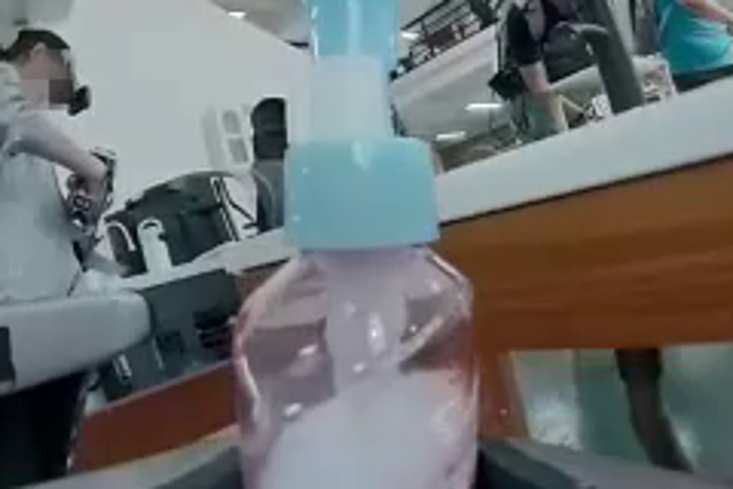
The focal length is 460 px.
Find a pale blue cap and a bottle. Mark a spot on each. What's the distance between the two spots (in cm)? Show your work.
Pale blue cap: pixel (358, 184), depth ≈ 7.5 cm
Bottle: pixel (352, 349), depth ≈ 7.2 cm
Difference in the image plane ≈ 2.6 cm
Depth difference = 7.5 − 7.2 = 0.3 cm
Straight-line distance = √(difference in the image plane² + depth difference²) = √(2.6² + 0.3²) = 2.6 cm
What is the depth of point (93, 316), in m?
0.157
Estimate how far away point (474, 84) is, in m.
6.974
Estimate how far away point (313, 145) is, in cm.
7.9
